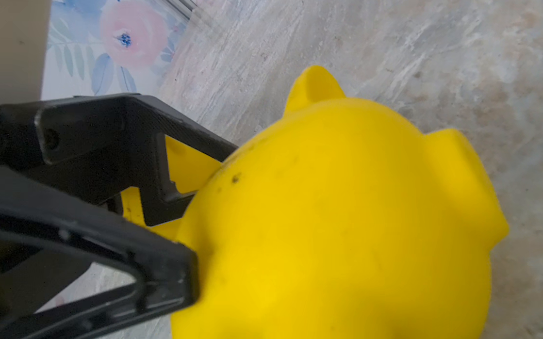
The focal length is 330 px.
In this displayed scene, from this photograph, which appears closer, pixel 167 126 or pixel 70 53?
pixel 167 126

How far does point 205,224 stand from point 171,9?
0.823 m

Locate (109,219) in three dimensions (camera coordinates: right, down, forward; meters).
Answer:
(-0.040, 0.012, 0.086)

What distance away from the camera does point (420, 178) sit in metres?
0.083

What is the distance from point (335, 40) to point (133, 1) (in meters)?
0.635

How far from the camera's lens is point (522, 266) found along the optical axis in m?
0.115

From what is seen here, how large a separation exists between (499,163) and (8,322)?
188 mm

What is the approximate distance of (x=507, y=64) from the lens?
0.513ft

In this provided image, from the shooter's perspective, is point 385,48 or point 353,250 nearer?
point 353,250

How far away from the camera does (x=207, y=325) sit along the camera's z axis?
85 mm

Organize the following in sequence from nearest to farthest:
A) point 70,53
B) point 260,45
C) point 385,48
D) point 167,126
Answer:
point 167,126 → point 385,48 → point 260,45 → point 70,53

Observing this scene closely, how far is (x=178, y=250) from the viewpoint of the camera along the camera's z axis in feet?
0.279

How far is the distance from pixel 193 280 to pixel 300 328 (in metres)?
0.032

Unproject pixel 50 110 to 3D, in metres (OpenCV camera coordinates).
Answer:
(-0.082, -0.020, 0.135)

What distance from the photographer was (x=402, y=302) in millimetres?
73

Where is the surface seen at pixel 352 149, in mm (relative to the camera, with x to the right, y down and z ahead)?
(21, -5, 84)

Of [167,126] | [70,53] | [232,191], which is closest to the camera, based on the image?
[232,191]

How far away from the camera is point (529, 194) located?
12.4 cm

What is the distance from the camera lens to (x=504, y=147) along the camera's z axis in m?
0.140

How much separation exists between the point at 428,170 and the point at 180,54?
0.674 m

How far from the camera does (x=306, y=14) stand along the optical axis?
13.57 inches

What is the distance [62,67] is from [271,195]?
734 mm
